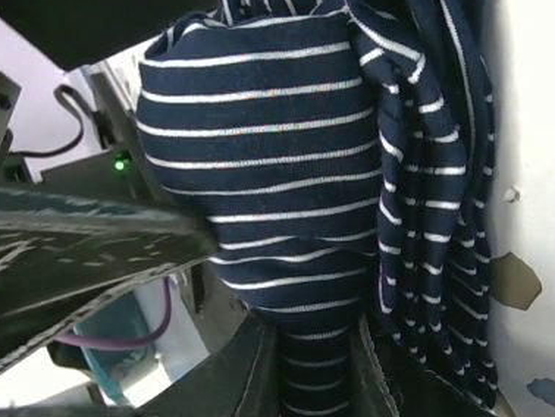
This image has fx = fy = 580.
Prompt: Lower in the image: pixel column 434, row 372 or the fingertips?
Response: pixel column 434, row 372

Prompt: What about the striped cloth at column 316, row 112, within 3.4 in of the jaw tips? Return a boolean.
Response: true

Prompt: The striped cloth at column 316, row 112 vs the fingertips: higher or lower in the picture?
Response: higher

